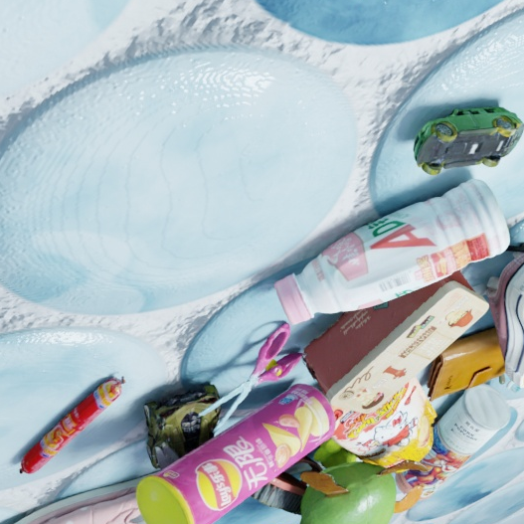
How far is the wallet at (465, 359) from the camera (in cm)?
111.5
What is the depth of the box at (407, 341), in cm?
87.9
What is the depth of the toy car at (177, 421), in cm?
90.4
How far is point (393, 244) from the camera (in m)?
0.735
